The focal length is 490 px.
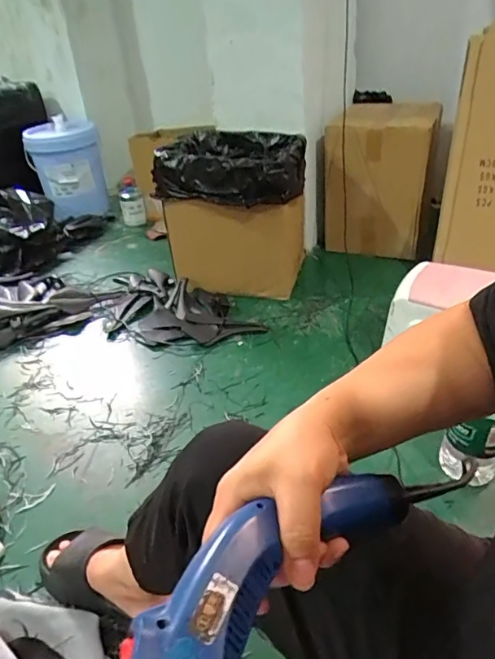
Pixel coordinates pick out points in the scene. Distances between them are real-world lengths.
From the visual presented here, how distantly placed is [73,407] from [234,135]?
1006mm

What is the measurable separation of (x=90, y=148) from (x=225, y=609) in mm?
2115

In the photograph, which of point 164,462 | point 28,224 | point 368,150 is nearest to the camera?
point 164,462

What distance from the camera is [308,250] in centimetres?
171.2

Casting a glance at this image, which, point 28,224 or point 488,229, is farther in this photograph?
point 28,224

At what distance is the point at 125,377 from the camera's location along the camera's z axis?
4.029 feet

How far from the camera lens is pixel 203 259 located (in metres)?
1.447

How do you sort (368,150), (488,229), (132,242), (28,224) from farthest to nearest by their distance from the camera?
(132,242) → (28,224) → (368,150) → (488,229)

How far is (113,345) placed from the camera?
135.4cm

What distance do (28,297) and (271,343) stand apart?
74.4 cm

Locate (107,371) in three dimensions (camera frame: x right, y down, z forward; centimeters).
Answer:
(-35.9, 10.7, 124.8)

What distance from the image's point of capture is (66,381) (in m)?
1.225

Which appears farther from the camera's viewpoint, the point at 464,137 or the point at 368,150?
the point at 368,150

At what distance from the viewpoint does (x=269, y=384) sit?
117.4 centimetres

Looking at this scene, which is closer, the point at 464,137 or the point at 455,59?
the point at 464,137

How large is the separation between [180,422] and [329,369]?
1.305 ft

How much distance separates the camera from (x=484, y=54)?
1268 millimetres

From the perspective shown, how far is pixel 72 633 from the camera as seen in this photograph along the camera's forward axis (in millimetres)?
689

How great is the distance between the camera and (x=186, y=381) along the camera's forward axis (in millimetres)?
1216

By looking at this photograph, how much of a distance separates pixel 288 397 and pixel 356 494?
82.4 cm

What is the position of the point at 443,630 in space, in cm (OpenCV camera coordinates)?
(15.1, 23.2, 37.7)

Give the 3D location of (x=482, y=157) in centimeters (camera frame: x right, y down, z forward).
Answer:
(62.8, -46.0, 130.5)

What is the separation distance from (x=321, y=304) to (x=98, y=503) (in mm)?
845
